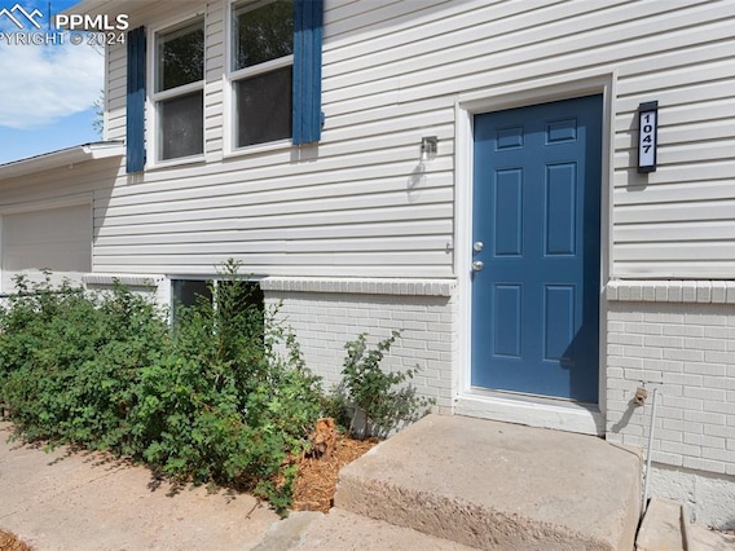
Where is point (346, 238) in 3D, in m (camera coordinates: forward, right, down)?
(4.35, -0.18, -0.32)

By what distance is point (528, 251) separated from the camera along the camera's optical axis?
139 inches

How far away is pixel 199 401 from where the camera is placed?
10.6ft

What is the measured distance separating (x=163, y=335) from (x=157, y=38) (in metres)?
3.88

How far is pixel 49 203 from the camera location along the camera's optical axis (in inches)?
288

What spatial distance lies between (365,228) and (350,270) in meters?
0.39

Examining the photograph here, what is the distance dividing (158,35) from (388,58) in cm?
338

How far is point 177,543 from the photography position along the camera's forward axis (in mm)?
2594

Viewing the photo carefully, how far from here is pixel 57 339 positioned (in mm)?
4414

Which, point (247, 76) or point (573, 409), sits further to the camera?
point (247, 76)

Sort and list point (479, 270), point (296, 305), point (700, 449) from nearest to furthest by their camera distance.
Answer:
point (700, 449) → point (479, 270) → point (296, 305)

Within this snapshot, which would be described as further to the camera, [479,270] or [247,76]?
[247,76]

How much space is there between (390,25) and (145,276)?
3.87 meters

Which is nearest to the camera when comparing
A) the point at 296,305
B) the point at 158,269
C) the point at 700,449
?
the point at 700,449

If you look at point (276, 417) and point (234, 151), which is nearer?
point (276, 417)

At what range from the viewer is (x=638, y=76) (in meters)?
3.11

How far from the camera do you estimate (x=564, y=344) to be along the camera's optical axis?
11.2 ft

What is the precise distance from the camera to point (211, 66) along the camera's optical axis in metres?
5.37

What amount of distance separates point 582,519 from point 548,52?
2.87 m

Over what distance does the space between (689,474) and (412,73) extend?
334cm

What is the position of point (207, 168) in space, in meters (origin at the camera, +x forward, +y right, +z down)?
(5.39, -1.68, -1.12)

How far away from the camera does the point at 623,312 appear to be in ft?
10.1

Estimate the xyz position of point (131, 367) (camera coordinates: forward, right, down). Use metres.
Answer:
(3.79, -1.74, 0.68)
